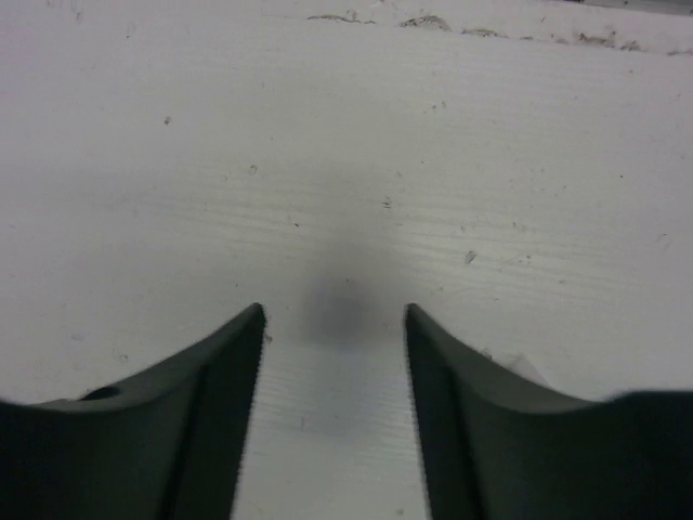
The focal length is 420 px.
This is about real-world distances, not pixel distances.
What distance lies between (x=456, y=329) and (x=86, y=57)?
20.7 cm

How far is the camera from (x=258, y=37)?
0.609 feet

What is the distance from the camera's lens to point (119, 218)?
0.630ft

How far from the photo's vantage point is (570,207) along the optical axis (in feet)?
0.605

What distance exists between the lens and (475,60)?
183mm

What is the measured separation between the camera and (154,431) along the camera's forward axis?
0.222ft

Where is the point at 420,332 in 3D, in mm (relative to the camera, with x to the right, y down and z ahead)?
(19, 20, 122)

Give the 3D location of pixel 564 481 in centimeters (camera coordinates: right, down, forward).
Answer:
(2.4, 2.5, 4.8)

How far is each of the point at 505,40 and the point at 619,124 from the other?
62 mm

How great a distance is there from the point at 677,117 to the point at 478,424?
0.187 m

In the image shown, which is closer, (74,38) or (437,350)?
(437,350)

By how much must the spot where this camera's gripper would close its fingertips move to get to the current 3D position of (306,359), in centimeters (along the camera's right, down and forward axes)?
(-1.3, 1.9, 4.4)

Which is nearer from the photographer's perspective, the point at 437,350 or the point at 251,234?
the point at 437,350

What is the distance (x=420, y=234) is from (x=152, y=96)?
5.34 inches

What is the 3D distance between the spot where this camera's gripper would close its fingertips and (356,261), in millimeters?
49

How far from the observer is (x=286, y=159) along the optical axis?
18.8cm

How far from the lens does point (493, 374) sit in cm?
8.8

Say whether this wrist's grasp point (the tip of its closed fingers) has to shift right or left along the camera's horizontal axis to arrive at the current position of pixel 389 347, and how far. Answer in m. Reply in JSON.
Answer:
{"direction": "right", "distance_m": 0.024}

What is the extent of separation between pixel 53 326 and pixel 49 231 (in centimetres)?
4.5

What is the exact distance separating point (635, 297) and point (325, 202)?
144 millimetres

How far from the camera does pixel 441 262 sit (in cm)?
18.8

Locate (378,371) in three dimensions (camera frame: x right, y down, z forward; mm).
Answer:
(11, 49, 192)

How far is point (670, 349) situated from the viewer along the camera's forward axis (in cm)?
18.6

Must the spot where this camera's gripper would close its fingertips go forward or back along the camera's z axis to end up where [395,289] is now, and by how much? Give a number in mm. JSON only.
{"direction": "forward", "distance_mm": 41}
